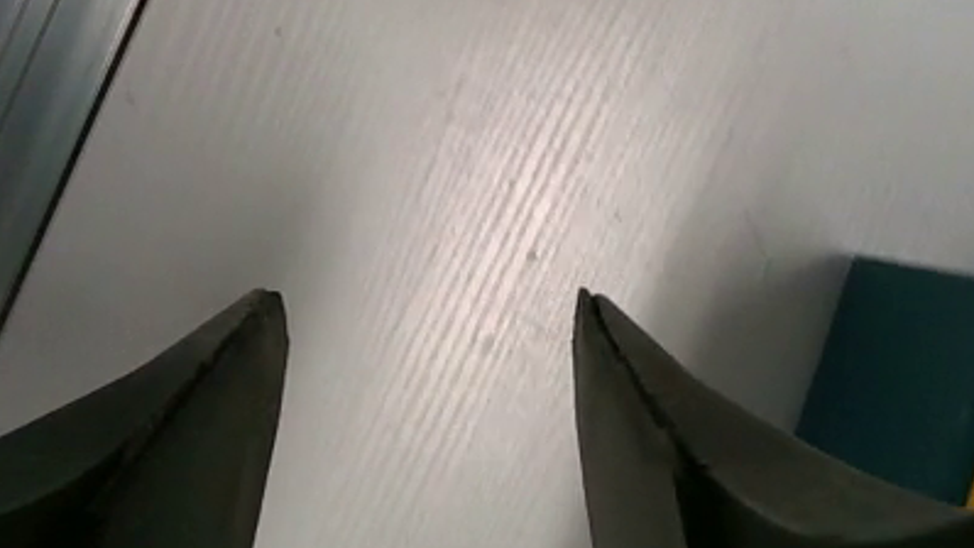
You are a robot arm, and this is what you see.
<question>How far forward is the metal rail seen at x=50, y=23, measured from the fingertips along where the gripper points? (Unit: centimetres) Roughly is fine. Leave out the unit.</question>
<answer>13</answer>
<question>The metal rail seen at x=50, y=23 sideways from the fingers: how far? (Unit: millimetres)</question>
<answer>left 113</answer>
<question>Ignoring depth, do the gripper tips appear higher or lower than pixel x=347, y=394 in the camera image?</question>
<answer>higher</answer>
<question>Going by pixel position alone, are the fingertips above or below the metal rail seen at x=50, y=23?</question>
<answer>below</answer>
